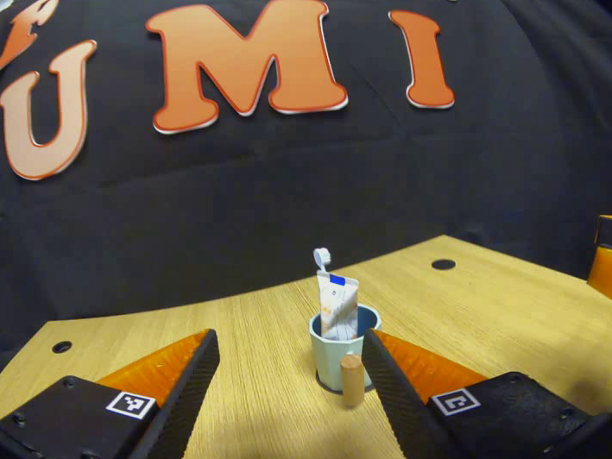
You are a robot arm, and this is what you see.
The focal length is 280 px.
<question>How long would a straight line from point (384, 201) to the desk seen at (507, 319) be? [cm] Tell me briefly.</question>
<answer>Measured in 3D, the distance from point (384, 201) to the desk seen at (507, 319) is 31.0 cm.</answer>
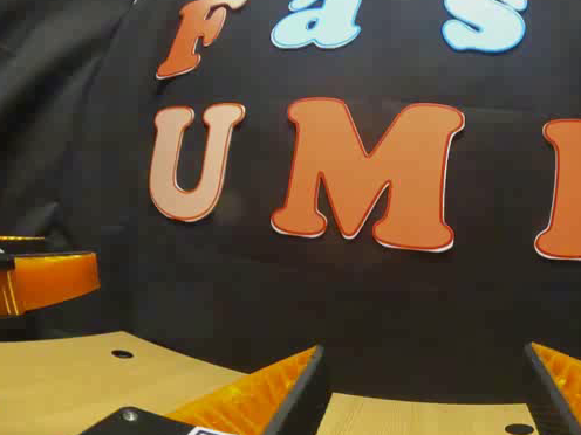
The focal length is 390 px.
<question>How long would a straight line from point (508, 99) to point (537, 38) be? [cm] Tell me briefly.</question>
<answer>Measured in 3D, the distance from point (508, 99) to point (537, 38) is 18.4 cm.</answer>
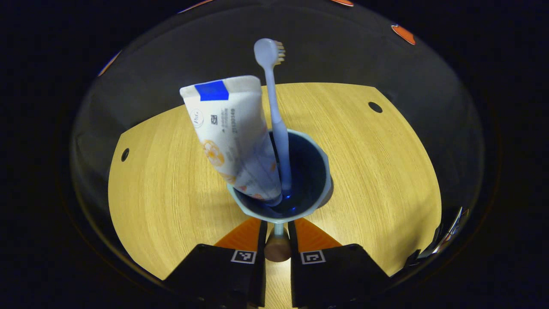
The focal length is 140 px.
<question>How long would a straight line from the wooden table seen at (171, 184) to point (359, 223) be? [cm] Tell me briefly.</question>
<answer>Measured in 3D, the distance from the wooden table seen at (171, 184) to point (359, 223) is 35.6 cm.</answer>
